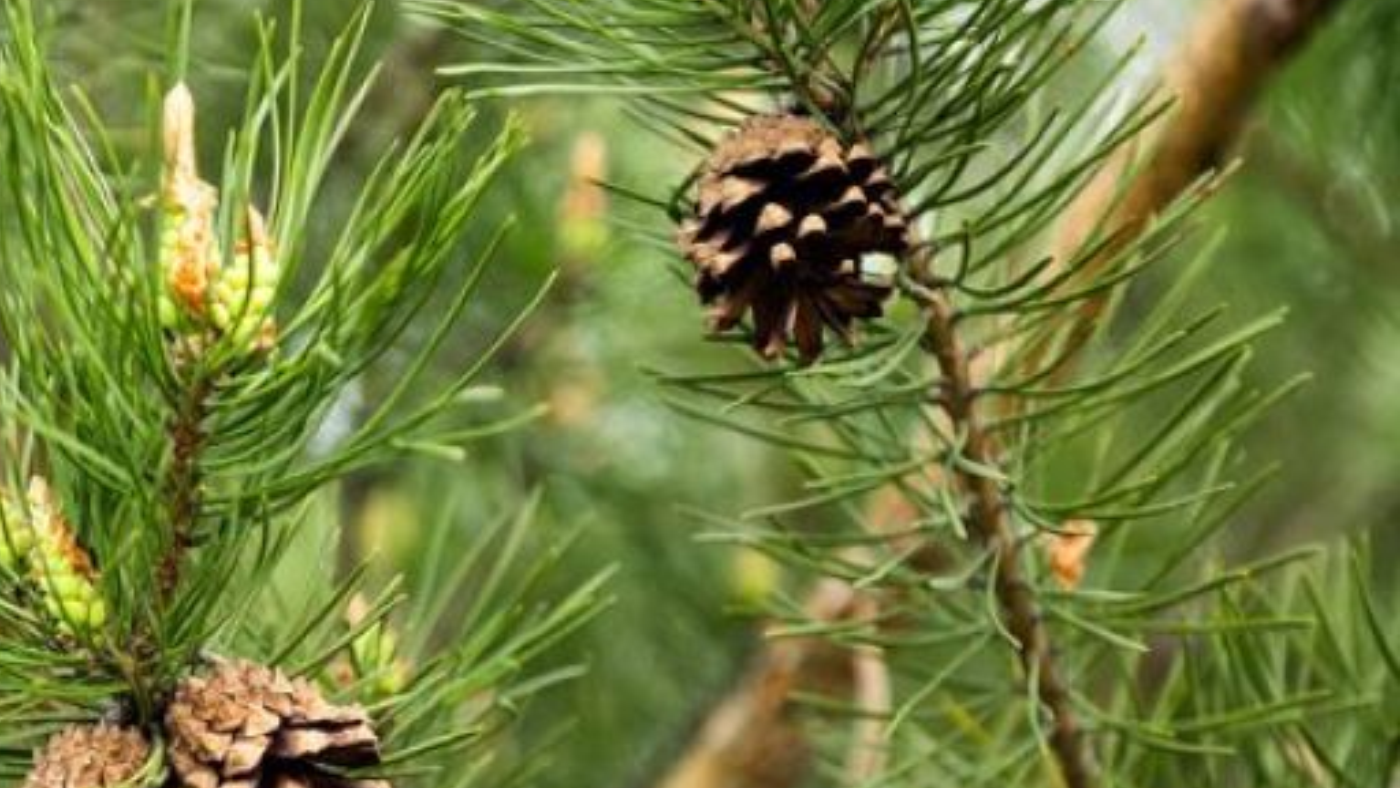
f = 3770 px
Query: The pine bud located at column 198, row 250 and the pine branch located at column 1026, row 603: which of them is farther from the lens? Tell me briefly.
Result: the pine branch
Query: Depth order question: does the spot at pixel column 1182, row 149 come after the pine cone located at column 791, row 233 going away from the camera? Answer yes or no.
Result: yes
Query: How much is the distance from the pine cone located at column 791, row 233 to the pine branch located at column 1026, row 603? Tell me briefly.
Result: Best guess: 4.3 inches.
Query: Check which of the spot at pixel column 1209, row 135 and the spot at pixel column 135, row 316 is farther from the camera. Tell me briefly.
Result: the spot at pixel column 1209, row 135
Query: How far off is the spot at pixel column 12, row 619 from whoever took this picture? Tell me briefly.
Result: Close to 26.5 inches.
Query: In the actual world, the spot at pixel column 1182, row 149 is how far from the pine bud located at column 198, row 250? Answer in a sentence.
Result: It's about 14.5 inches.
